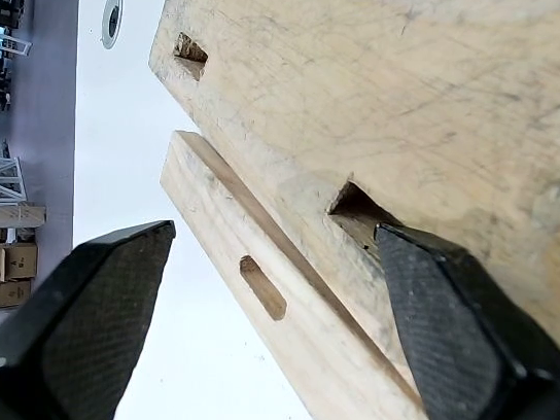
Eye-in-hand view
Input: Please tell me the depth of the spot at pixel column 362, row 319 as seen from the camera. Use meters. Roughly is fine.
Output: 0.10m.
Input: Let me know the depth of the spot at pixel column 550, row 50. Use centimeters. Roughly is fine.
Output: 8cm.
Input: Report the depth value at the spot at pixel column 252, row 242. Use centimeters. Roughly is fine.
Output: 13cm.
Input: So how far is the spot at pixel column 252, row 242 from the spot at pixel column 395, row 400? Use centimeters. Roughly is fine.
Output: 8cm.
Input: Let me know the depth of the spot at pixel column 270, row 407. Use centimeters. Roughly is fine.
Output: 15cm.
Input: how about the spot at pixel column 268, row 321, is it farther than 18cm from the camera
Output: No.
